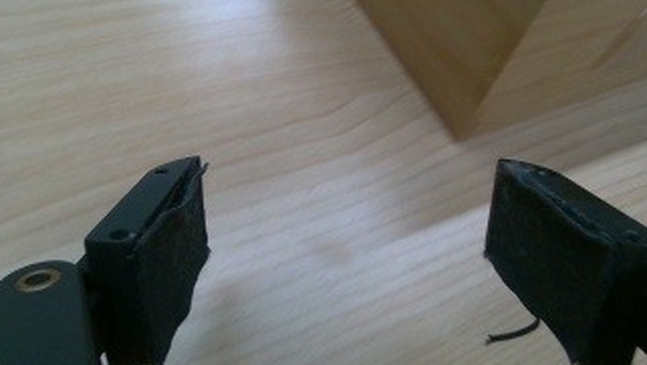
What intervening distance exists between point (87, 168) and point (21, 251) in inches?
1.24

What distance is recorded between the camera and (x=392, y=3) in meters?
0.175

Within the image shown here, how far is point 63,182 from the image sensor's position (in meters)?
0.137

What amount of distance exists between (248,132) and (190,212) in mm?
73

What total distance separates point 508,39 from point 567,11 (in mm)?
17

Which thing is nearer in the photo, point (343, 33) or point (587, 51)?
point (587, 51)

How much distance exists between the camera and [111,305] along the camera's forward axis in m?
0.068

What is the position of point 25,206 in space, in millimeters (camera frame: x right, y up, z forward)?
(-93, -8, 132)

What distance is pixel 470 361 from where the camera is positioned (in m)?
0.125

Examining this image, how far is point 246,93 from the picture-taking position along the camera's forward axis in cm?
16.3

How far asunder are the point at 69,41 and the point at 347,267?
138mm

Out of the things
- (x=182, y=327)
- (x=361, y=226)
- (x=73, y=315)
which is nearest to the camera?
(x=73, y=315)

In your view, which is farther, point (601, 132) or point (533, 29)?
point (601, 132)

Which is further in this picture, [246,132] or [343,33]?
[343,33]

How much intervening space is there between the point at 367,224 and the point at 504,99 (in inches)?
2.57

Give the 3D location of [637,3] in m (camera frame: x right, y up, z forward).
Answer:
(0.099, 0.057, 0.141)

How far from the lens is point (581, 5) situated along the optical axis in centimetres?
12.9

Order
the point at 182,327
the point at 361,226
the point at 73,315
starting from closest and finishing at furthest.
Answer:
1. the point at 73,315
2. the point at 182,327
3. the point at 361,226

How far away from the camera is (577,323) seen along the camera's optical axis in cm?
7.5

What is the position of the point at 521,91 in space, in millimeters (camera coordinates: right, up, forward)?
(68, 31, 154)

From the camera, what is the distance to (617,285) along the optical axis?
68 millimetres

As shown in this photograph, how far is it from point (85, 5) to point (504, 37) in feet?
0.537

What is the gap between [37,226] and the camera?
129 mm
